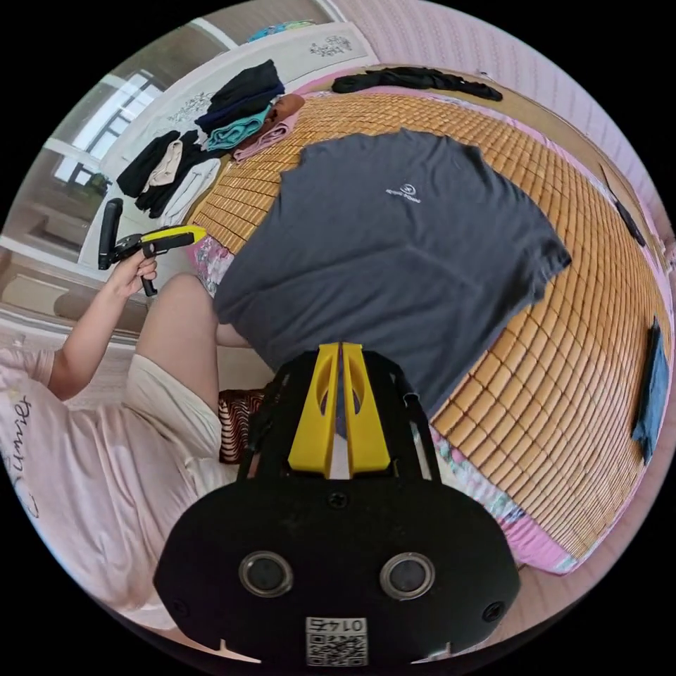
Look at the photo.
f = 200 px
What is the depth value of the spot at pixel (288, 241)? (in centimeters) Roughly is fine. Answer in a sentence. The spot at pixel (288, 241) appears at a camera distance of 31 centimeters.
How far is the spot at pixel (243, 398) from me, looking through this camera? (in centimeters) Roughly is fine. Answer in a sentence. The z-distance from the camera to the spot at pixel (243, 398) is 46 centimeters.
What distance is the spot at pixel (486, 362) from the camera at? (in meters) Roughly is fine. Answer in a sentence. The z-distance from the camera to the spot at pixel (486, 362) is 0.20 meters.
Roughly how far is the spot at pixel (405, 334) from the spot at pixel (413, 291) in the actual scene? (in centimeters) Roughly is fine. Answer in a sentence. As the crow flies, the spot at pixel (405, 334) to the spot at pixel (413, 291) is 6 centimeters.
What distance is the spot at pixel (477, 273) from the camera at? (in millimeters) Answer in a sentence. The distance between the lens and the spot at pixel (477, 273) is 206 millimeters.
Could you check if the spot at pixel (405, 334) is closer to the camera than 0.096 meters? no
